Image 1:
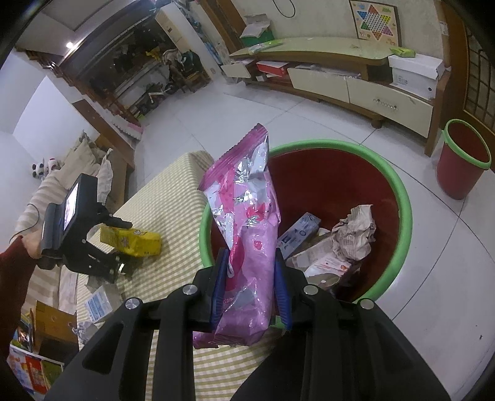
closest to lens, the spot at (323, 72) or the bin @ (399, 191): The bin @ (399, 191).
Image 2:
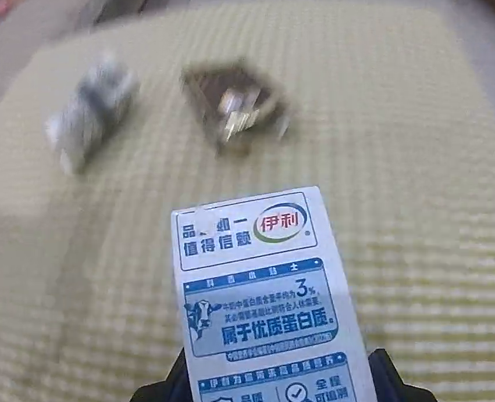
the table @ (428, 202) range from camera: 18 cm.
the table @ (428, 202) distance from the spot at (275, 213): 11 cm.
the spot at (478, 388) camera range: 12 cm.
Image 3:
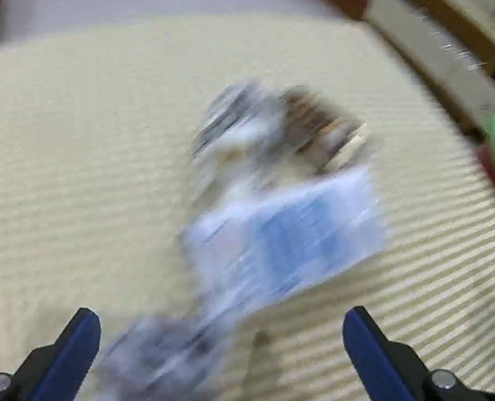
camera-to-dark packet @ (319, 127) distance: 24 cm.
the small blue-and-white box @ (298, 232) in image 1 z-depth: 35 cm.
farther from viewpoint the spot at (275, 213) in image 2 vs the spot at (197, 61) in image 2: The spot at (197, 61) in image 2.
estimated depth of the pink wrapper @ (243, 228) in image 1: 12 cm.
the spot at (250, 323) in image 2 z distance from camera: 9 cm.
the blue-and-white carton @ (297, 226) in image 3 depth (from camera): 17 cm.
